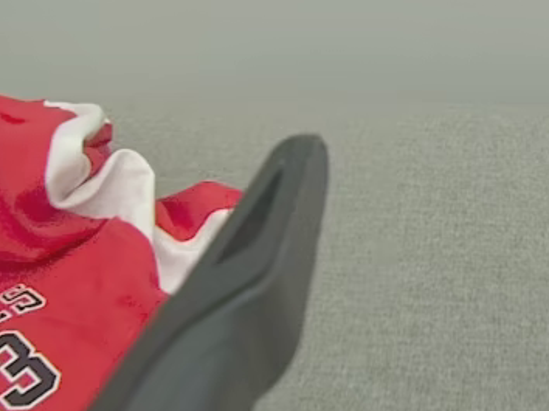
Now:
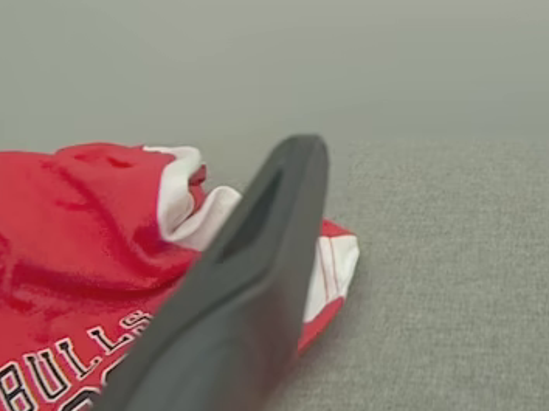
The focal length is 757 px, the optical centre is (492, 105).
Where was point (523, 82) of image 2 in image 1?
[469, 50]
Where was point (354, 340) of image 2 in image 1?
hidden
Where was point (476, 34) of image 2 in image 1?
out of view
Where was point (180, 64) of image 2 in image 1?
[106, 13]
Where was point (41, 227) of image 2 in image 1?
out of view
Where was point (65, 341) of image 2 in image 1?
out of view
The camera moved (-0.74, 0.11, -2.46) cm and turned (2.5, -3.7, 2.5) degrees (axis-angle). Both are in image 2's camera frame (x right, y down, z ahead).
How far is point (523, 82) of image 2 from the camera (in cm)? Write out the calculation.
In image 1: (469, 50)
Lens distortion: small
Without the rotation = (469, 50) rotated by (-2.5, 3.7, -2.5) degrees = (516, 83)
Disparity in x = 516 - 523 = -7 px, too small to triangulate
Depth by eye: about 76.1 cm
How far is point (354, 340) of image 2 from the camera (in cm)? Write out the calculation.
In image 1: hidden, so can't triangulate
Depth by eye: about 29.5 cm
